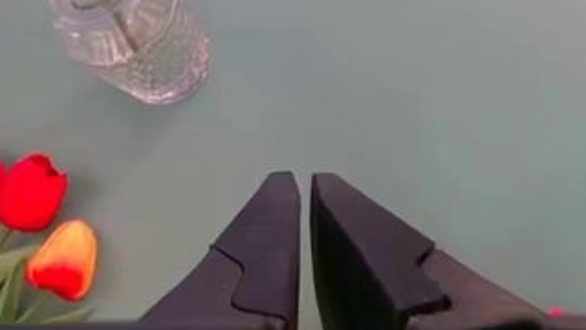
Prompt: How wide do my fingers need to spread to hold the red tulip at pixel (32, 193)? Round it.
Response: Approx. 4 centimeters.

Prompt: Do you know how wide the orange tulip at pixel (59, 266) is? Round it.
Response: Approx. 3 centimeters.

Prompt: The red tulip at pixel (32, 193) is how far from the camera? Round it.
Response: Approx. 34 centimeters.

